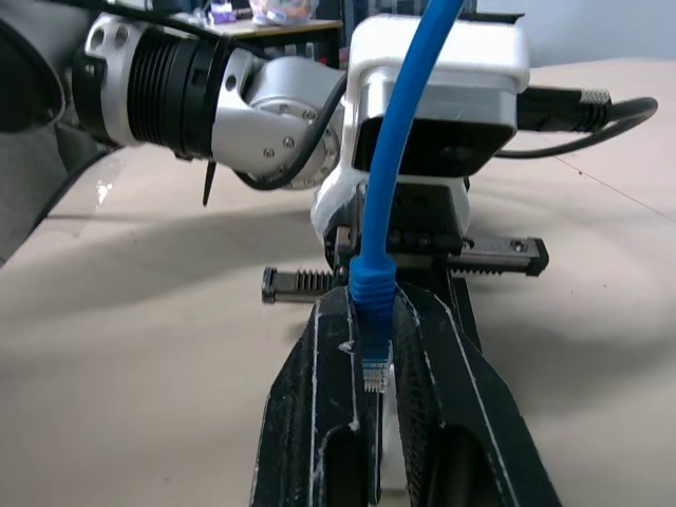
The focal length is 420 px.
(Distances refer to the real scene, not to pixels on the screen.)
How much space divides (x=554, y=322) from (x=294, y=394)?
0.475 feet

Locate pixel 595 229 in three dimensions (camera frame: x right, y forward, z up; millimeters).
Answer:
(148, 234, 16)

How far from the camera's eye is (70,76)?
0.629 ft

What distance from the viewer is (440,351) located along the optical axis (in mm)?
68

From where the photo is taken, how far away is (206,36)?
19.6 cm

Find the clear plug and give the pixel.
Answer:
[375,372]

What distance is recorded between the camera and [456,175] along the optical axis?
0.440 ft

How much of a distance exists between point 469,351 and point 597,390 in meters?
0.106

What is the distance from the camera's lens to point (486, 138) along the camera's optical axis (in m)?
0.109

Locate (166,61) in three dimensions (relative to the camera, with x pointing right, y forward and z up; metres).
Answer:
(-0.077, 0.193, 0.091)

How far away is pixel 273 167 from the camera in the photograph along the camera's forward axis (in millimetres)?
213

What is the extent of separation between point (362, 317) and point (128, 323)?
14.4 cm

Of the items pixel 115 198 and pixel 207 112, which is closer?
pixel 207 112

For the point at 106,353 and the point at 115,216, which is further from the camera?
the point at 115,216

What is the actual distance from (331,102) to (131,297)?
13.5 cm

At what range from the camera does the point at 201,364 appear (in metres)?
0.166

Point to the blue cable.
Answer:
[396, 158]

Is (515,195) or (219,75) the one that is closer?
(219,75)

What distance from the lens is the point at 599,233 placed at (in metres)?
0.229
